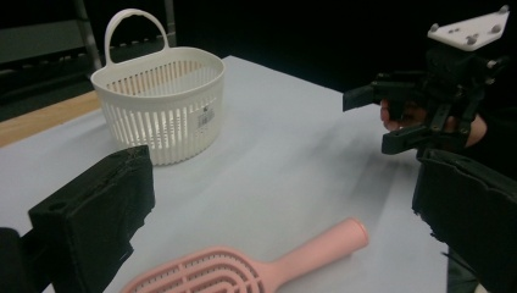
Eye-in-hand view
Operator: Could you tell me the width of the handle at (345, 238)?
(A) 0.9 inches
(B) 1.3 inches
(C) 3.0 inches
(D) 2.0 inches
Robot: A
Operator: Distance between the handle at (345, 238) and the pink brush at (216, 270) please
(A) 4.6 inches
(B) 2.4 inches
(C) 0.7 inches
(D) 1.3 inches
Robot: A
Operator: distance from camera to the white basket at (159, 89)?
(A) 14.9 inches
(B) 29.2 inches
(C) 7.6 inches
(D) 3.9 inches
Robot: A
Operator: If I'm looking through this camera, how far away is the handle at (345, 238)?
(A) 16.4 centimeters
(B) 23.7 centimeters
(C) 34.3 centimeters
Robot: B
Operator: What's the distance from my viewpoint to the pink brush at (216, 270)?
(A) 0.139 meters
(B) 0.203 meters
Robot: B
